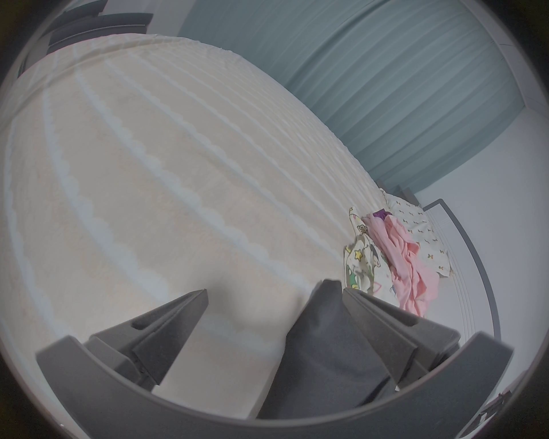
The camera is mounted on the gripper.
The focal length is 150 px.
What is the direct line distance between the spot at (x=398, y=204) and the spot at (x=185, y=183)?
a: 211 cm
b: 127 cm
b
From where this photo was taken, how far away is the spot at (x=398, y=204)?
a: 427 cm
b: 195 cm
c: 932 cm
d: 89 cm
d
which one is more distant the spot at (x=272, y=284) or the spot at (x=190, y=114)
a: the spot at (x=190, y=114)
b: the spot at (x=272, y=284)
a
